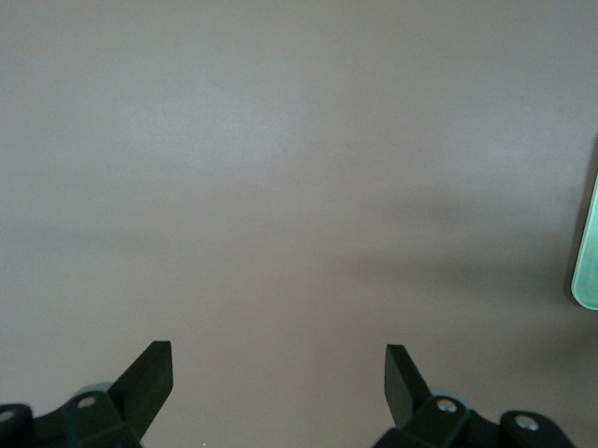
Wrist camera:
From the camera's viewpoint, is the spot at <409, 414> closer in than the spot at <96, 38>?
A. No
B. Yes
B. Yes
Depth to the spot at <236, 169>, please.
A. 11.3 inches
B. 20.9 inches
B. 20.9 inches
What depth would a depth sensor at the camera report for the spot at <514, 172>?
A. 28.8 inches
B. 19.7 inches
B. 19.7 inches
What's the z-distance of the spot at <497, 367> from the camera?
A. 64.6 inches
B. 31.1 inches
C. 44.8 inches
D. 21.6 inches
D. 21.6 inches
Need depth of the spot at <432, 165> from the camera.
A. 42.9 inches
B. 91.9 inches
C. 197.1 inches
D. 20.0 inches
D. 20.0 inches
